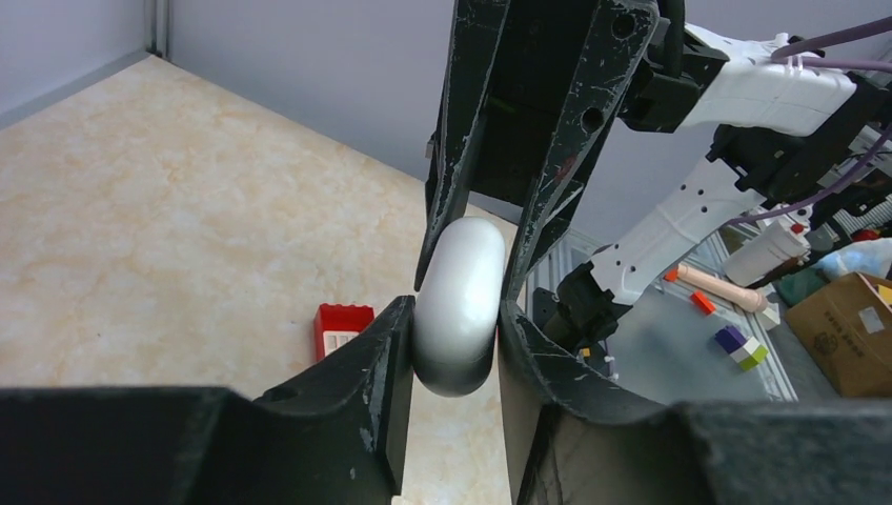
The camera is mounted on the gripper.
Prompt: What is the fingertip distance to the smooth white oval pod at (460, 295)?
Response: 29 mm

